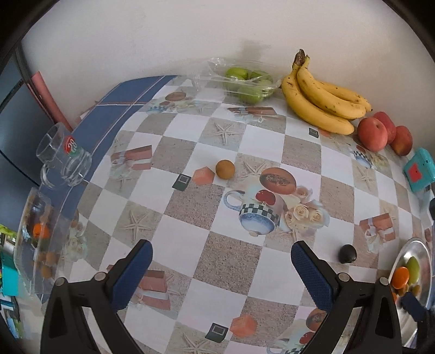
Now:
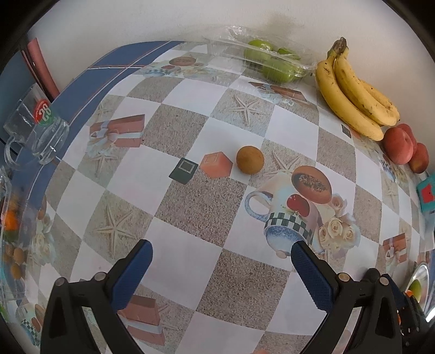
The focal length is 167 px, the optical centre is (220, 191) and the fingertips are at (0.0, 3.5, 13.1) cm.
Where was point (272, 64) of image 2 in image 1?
[242, 90]
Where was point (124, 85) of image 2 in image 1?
[132, 122]
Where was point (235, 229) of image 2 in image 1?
[218, 217]
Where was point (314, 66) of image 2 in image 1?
[277, 84]
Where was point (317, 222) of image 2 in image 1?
[283, 209]
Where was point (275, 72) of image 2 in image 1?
[246, 96]
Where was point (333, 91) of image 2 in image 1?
[297, 101]
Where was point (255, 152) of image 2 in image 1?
[227, 164]
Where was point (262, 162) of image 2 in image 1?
[234, 170]
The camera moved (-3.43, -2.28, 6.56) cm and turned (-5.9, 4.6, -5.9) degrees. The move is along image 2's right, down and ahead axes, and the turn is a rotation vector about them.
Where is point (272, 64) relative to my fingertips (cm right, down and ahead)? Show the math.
Match in image 1: (242, 90)
Lens distortion: too large to triangulate
Estimated depth ≈ 18.7 cm
Right of the camera ≈ 7.8 cm
Down from the camera ≈ -19.1 cm
From the fingertips = (right, down, depth) − fingertips = (7.8, -19.1, 18.7) − (0.0, 3.5, 13.1) = (7.8, -22.6, 5.6) cm
Between the fingers? no
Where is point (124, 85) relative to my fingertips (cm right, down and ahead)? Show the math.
Match in image 1: (132, 122)
Lens distortion: too large to triangulate
Estimated depth ≈ 19.1 cm
Right of the camera ≈ -15.2 cm
Down from the camera ≈ -16.7 cm
From the fingertips = (right, down, depth) − fingertips = (-15.2, -16.7, 19.1) − (0.0, 3.5, 13.1) = (-15.2, -20.2, 6.0) cm
Between the fingers? no
